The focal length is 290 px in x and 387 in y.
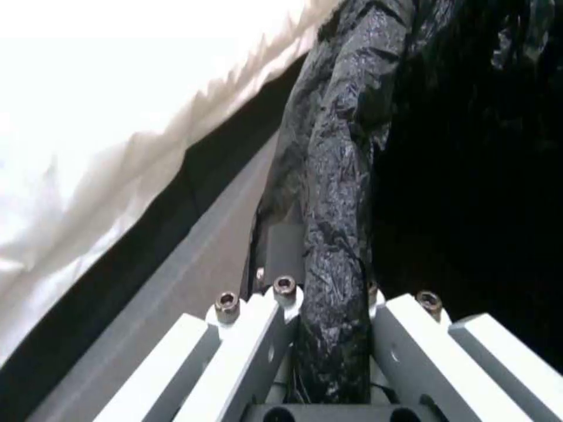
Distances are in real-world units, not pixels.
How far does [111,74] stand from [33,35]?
64 millimetres

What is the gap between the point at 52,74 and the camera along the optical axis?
25.6 centimetres

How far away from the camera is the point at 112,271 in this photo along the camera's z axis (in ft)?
1.232

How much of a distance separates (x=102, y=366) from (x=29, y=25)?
29.3 cm

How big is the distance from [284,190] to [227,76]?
1.159ft

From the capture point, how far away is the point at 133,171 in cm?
33.5

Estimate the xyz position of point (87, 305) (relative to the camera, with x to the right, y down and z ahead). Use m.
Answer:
(-0.244, 0.087, 0.354)

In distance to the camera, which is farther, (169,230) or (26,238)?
(169,230)

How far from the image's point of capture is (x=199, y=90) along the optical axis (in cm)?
39.5

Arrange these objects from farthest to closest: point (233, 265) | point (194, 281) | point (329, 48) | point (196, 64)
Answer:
point (233, 265)
point (194, 281)
point (196, 64)
point (329, 48)

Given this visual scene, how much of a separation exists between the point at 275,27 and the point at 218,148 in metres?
0.220

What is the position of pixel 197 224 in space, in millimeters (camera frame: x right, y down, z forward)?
(-151, 15, 507)

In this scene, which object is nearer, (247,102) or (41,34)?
(41,34)

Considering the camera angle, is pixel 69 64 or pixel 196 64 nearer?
pixel 69 64

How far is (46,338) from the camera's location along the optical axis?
1.050 feet

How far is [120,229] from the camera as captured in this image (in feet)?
1.149

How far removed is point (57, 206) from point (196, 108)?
19.1 centimetres

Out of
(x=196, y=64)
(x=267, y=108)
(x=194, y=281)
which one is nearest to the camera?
(x=196, y=64)

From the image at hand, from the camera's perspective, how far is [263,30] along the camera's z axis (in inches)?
21.22

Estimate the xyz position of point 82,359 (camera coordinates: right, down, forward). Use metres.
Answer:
(-0.254, 0.139, 0.359)

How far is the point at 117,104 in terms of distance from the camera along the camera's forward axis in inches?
11.92

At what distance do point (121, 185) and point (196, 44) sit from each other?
18.0cm

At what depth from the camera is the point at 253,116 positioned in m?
0.624
